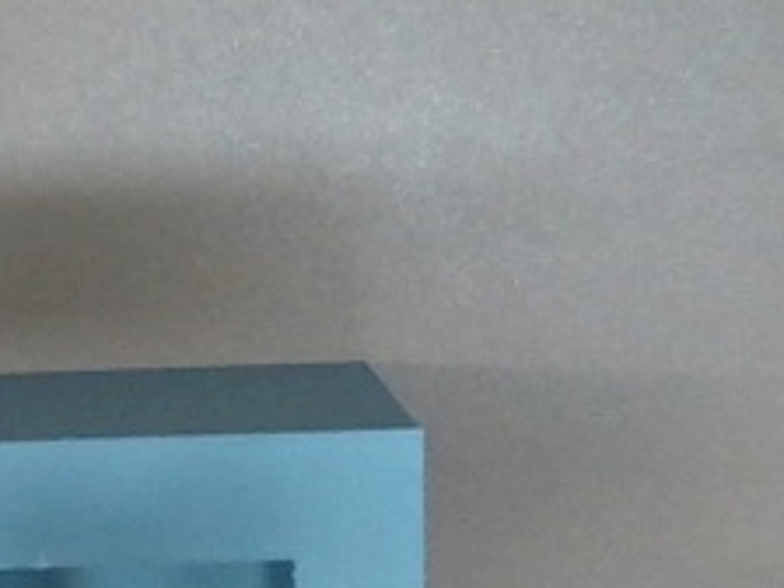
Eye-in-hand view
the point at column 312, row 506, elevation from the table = 7.8 cm
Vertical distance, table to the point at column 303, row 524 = 7.7 cm
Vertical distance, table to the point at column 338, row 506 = 7.8 cm
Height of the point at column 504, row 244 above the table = 0.0 cm
